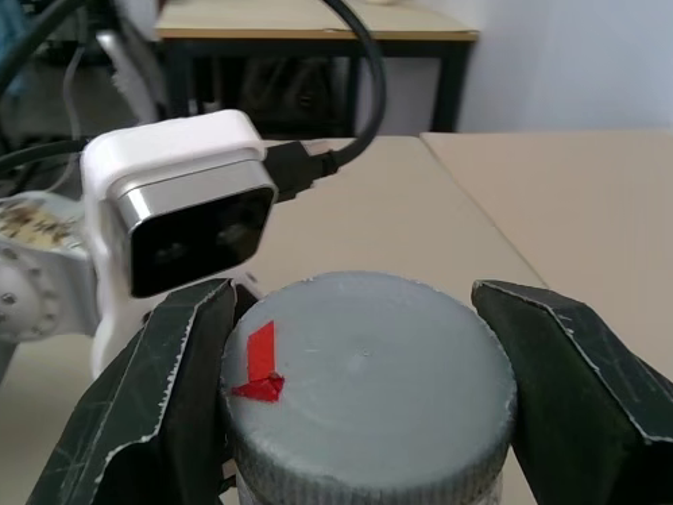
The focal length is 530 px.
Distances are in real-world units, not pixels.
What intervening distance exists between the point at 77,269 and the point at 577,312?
0.186 meters

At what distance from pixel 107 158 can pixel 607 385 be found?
0.113 m

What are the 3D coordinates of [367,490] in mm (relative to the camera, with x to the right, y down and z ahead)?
(4, 30, 66)

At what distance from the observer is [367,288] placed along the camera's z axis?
97 mm

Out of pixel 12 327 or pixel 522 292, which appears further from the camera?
pixel 12 327

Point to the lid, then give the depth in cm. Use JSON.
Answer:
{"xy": [366, 390], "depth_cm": 7.7}

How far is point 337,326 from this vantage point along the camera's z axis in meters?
0.088

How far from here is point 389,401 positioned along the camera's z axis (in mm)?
76

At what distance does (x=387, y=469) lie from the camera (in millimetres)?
69

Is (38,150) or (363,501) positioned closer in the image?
(363,501)

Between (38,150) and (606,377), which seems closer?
(606,377)

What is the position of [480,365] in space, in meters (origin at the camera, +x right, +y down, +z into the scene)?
(0.022, 0.017, 0.083)

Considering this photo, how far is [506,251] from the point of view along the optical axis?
0.480 meters

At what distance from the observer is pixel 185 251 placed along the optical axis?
0.139 m

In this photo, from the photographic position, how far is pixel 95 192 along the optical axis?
0.126 meters

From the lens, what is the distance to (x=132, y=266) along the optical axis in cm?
13.2

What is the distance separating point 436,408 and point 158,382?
38mm

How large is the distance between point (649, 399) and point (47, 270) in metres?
0.206
